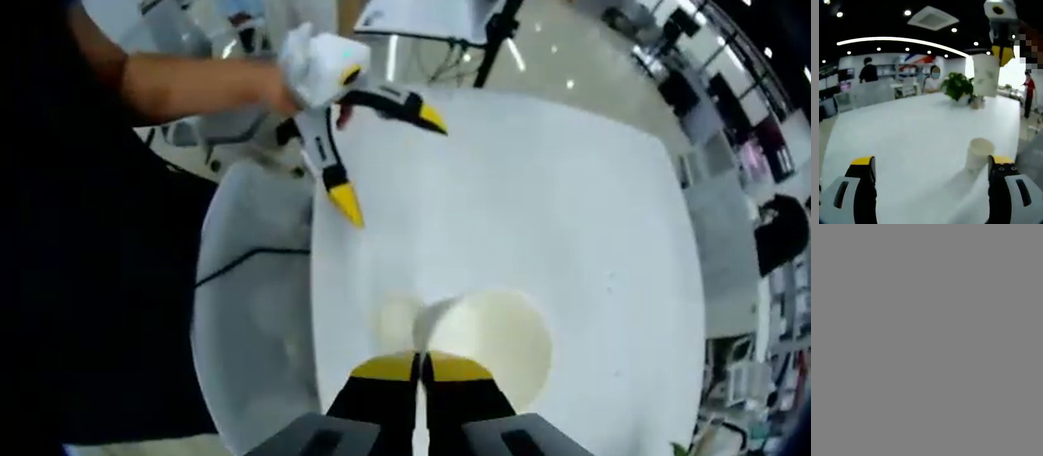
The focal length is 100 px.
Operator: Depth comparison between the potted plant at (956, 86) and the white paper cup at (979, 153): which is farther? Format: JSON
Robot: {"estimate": "potted plant"}
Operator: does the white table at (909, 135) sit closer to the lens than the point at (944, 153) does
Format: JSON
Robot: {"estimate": false}
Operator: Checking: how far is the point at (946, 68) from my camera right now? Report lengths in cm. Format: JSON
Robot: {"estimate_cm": 665.3}
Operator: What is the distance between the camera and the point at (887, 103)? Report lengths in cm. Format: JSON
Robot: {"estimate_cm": 101.2}
